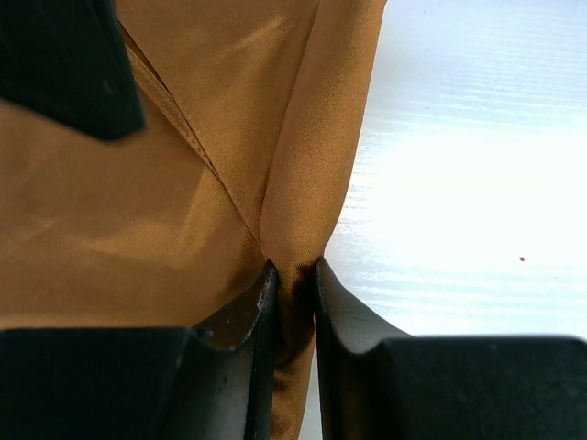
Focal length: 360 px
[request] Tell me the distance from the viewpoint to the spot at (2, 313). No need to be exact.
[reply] Approx. 157 mm.
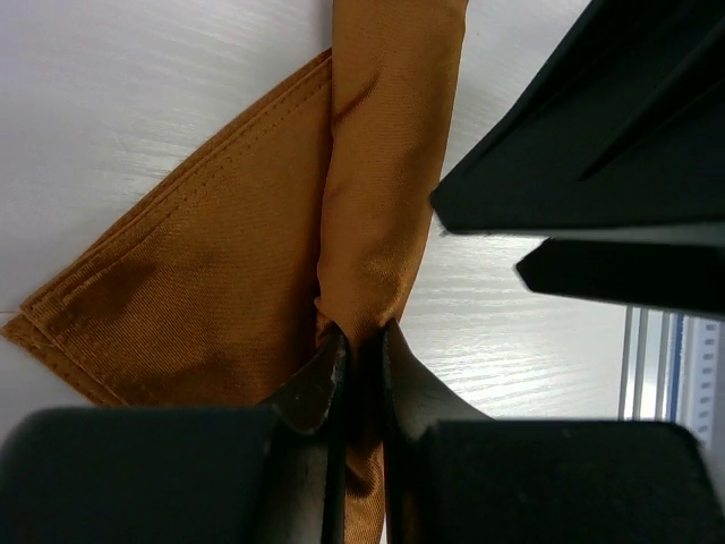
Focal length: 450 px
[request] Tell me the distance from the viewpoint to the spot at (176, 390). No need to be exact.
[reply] Approx. 126 mm.
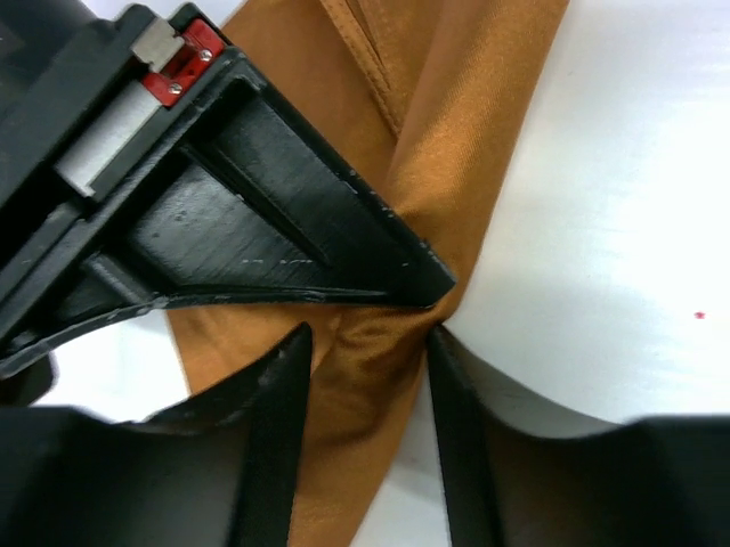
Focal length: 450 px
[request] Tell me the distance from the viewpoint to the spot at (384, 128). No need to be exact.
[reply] Approx. 163 mm.
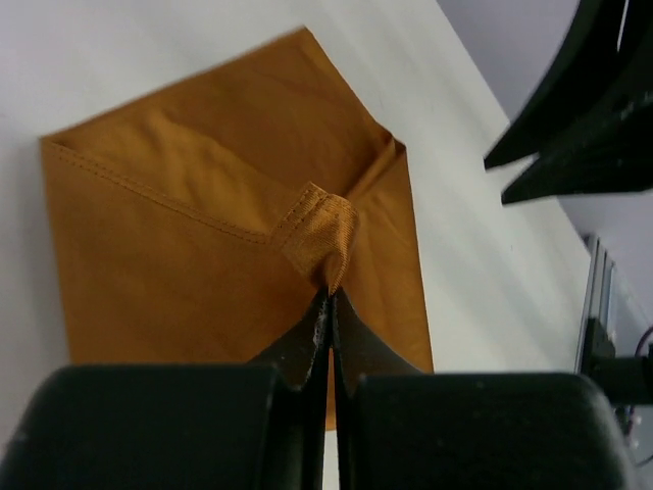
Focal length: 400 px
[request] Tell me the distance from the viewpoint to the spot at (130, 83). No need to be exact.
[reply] Approx. 246 mm.
